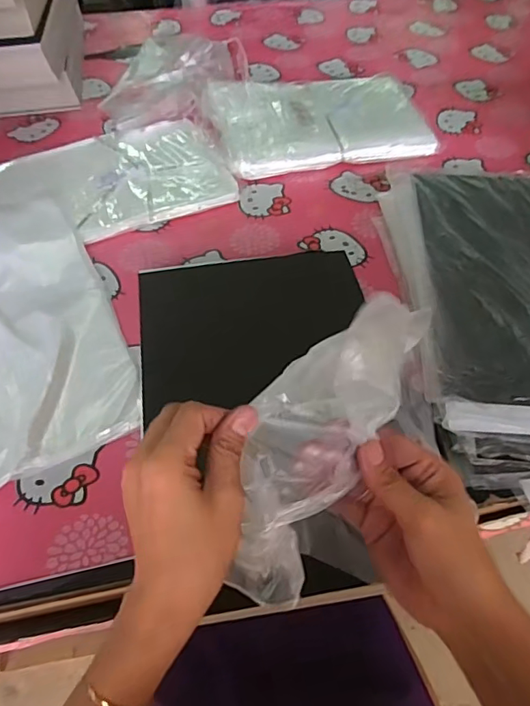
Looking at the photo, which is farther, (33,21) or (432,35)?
(432,35)

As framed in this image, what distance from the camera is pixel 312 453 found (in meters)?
0.326

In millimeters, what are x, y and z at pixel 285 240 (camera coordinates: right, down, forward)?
(28, -153, 701)

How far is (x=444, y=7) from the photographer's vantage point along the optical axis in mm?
1217

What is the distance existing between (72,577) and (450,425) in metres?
0.362

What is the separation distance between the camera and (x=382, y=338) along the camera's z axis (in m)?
0.308

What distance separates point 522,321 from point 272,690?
18.88 inches

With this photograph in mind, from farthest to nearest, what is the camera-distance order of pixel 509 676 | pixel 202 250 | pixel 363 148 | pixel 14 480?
pixel 363 148, pixel 202 250, pixel 14 480, pixel 509 676

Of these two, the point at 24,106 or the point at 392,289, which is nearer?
the point at 392,289

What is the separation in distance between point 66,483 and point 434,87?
3.107 feet

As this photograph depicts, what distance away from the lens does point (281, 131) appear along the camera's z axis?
0.802 meters

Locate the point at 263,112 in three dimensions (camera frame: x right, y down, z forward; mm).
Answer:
(-3, -386, 824)

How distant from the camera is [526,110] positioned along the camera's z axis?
0.930 meters

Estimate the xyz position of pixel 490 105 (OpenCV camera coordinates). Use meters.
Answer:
(0.408, -0.449, 0.933)

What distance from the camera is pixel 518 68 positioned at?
102.9 centimetres

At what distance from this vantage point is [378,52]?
1.084 metres

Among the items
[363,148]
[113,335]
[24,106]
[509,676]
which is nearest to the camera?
[509,676]

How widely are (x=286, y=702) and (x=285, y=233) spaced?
563 mm

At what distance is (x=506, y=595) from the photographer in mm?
301

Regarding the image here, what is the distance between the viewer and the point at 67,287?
0.634 meters

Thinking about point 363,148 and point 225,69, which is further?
point 225,69

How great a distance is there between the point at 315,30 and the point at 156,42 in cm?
35.7

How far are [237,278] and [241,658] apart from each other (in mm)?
431
